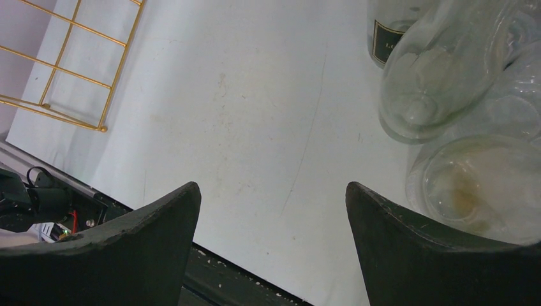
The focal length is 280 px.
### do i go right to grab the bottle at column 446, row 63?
yep

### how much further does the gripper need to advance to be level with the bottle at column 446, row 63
The bottle at column 446, row 63 is 8.2 centimeters ahead.

